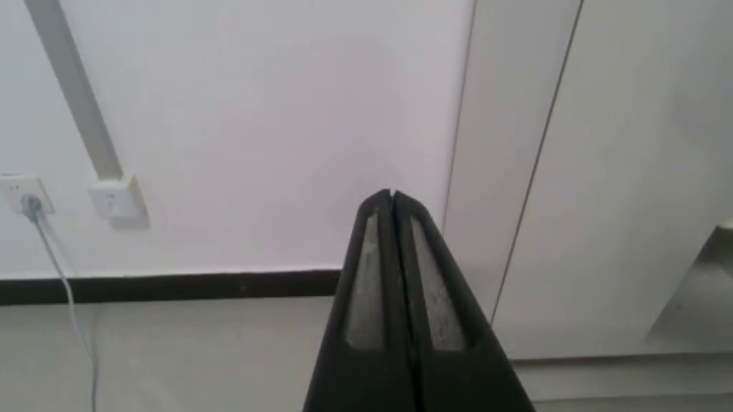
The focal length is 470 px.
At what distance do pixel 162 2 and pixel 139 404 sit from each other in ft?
2.243

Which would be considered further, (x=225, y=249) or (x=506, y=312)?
(x=225, y=249)

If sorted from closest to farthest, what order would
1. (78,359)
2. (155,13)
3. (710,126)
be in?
(710,126) → (155,13) → (78,359)

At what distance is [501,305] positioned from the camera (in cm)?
66.9

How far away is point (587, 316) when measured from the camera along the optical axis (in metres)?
0.711

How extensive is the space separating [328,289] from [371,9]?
0.534 m

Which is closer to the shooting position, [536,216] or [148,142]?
[536,216]

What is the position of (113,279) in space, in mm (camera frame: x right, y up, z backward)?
(-518, -151, -922)

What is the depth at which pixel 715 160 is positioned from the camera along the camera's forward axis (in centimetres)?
54.7

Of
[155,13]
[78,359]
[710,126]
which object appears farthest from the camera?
[78,359]

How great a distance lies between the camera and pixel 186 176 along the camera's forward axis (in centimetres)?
81.5

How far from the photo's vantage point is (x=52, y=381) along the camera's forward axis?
2.748 ft

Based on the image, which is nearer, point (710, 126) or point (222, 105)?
point (710, 126)

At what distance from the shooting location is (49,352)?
876mm

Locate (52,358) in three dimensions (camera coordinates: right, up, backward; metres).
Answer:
(-0.618, -0.299, -0.869)

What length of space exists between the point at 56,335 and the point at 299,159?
0.623 m

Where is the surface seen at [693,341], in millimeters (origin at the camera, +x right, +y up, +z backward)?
(579, -240, -817)

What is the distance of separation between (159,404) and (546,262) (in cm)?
71.0

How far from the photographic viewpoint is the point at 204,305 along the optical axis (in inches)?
38.15

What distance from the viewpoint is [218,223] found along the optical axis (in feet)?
2.888

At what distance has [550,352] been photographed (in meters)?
0.764

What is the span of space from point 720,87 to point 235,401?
84.7 centimetres

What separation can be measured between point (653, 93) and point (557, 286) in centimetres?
29.0
